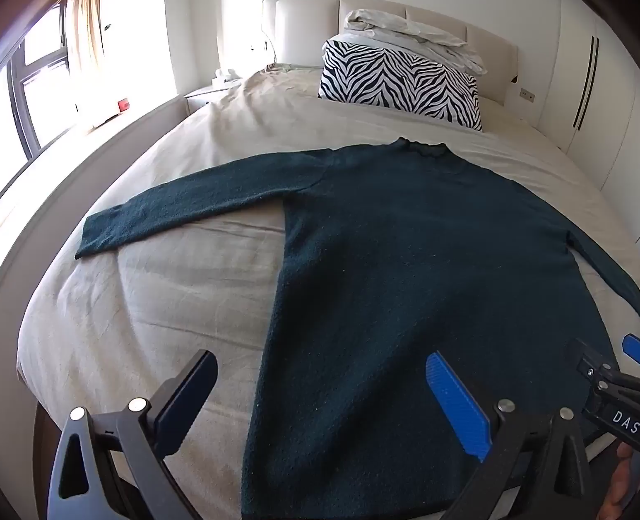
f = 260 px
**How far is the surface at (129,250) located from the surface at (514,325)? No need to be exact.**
483 millimetres

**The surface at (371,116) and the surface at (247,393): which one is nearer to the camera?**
the surface at (247,393)

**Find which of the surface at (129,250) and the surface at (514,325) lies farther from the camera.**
the surface at (129,250)

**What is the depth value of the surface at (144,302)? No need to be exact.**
228 millimetres

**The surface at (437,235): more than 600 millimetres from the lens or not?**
no

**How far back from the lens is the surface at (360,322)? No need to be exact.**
223 millimetres

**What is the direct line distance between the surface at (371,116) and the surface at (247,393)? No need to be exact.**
695 millimetres

